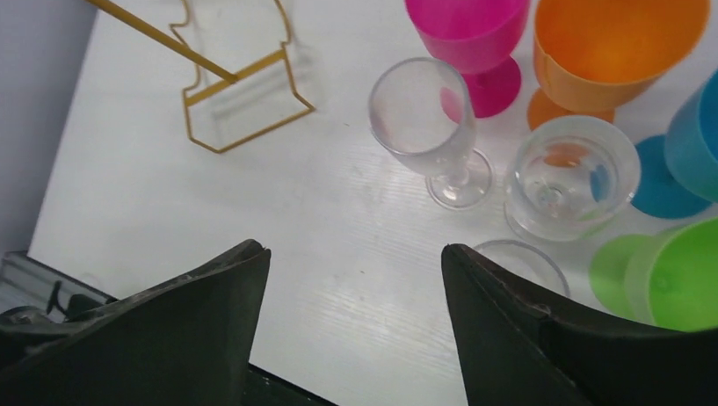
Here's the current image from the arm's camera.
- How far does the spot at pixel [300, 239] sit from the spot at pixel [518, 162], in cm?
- 29.3 centimetres
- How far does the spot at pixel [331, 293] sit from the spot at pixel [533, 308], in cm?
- 35.9 centimetres
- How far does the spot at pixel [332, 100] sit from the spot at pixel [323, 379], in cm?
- 31.9 centimetres
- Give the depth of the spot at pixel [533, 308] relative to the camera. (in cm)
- 8.0 centimetres
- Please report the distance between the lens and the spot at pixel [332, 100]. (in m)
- 0.454 metres
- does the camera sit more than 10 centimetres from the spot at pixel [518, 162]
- Yes
